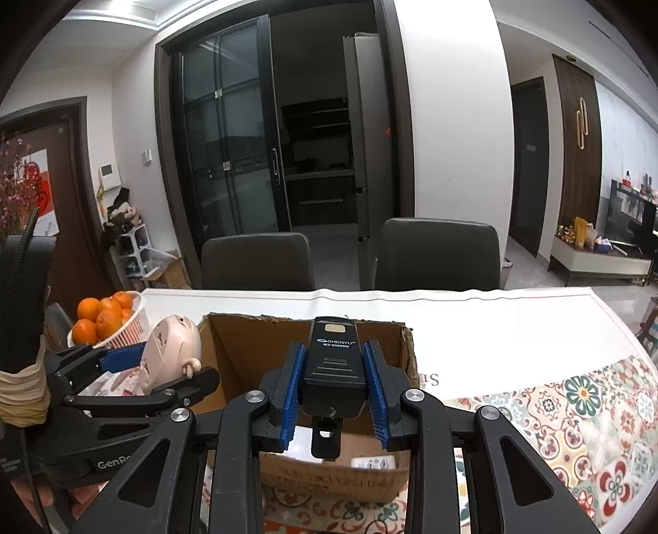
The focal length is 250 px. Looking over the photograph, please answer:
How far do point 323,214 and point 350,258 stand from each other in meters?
1.095

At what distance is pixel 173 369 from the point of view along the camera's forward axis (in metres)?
0.126

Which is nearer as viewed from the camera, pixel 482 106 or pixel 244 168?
pixel 482 106

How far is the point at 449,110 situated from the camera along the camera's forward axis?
3.082ft

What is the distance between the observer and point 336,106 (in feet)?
8.575

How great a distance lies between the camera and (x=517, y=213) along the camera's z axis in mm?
2553

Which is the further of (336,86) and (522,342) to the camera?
(336,86)

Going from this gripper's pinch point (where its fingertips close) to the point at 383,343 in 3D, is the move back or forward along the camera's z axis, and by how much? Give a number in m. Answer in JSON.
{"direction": "forward", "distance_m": 0.120}

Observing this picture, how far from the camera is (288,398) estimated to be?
0.077 meters

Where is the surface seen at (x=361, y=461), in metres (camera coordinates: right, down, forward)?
(0.026, 0.166, 0.192)

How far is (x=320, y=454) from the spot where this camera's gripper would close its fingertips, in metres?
0.053

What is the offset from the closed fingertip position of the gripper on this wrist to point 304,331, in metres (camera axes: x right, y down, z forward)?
(-0.031, 0.014, 0.131)

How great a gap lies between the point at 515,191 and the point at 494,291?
3118 mm

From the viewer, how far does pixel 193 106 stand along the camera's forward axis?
3.778ft

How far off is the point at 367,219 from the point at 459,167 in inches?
26.25

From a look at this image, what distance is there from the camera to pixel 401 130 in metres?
1.039

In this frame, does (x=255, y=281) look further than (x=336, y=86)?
No

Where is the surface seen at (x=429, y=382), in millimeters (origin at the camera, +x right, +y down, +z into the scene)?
(142, 147, 335)

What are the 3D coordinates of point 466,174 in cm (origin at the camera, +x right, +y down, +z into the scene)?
(69.2, -56.0, 109.2)

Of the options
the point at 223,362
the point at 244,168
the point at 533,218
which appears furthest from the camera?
the point at 533,218

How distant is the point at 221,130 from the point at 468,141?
139.8 cm

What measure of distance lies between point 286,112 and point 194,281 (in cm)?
246.3

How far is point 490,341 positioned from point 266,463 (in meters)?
0.410

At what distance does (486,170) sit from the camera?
1.057m

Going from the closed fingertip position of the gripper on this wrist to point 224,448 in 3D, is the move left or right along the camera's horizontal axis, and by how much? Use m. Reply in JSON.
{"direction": "left", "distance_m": 0.030}

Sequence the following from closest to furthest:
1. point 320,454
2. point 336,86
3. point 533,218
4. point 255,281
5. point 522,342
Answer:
point 320,454 → point 522,342 → point 255,281 → point 533,218 → point 336,86

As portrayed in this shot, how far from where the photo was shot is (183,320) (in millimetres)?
152
